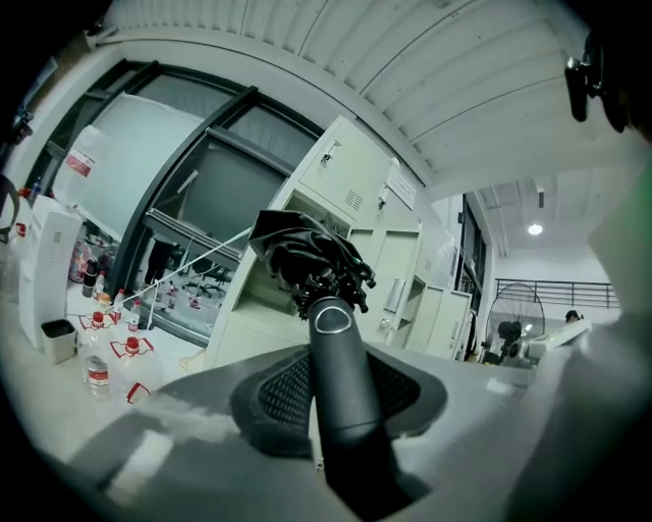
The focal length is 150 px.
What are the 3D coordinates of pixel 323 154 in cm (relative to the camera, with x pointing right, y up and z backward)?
(-1.7, 39.2, -49.1)

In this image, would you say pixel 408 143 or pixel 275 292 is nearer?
pixel 275 292

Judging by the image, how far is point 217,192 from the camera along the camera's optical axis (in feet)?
3.221

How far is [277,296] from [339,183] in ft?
2.052

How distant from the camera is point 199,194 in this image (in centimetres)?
93.6

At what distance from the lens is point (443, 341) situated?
1.964 feet

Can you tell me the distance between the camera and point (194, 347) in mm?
802

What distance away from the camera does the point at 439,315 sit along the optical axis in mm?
664

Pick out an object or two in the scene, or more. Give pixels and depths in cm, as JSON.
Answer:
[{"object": "bunched canopy", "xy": [311, 264], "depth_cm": 11.4}]

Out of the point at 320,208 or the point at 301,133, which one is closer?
the point at 320,208

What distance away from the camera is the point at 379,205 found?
59.9cm

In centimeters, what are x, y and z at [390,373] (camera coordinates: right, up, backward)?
(3.5, -6.2, -7.1)

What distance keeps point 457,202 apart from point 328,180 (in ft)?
8.691

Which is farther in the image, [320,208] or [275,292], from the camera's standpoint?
[275,292]

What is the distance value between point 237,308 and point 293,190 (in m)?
0.408

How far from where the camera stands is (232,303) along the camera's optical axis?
14.64 inches

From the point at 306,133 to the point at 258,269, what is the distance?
1.443 metres

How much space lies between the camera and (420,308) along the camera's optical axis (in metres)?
0.745
